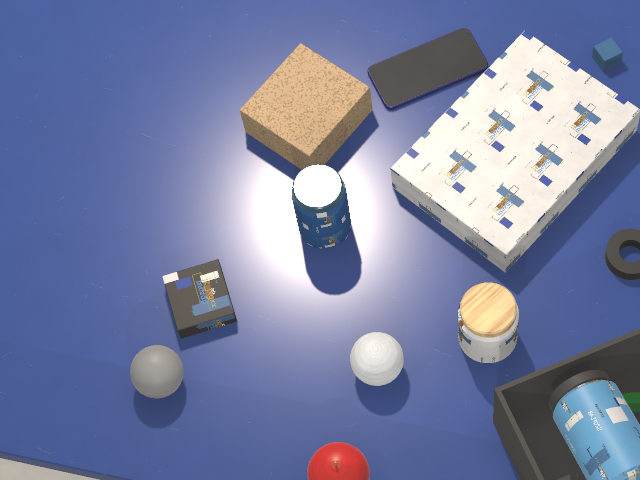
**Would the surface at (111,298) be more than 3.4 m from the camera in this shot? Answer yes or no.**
No.

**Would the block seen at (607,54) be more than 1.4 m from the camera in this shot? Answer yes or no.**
Yes.

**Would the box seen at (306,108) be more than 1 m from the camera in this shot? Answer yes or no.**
Yes.

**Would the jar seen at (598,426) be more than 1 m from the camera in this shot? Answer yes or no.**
Yes.

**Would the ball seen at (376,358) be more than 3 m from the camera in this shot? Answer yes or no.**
No.

